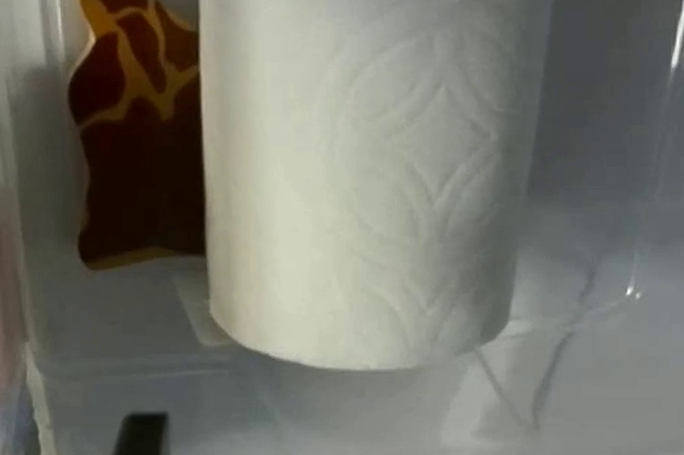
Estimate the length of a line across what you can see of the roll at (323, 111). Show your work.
Actual size ≈ 7.6 cm
Endpoints: (203, 111), (537, 111)
Size in pixels = 537 − 203 = 334 px
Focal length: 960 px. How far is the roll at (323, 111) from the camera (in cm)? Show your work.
Depth = focal length × actual size / size in pixels = 960 × 7.6 / 334 = 21.8 cm
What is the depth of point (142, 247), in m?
0.28
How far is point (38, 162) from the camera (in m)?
0.28
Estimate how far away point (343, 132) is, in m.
0.21
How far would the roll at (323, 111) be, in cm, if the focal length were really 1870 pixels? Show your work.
Depth = focal length × actual size / size in pixels = 1870 × 7.6 / 334 = 42.6 cm
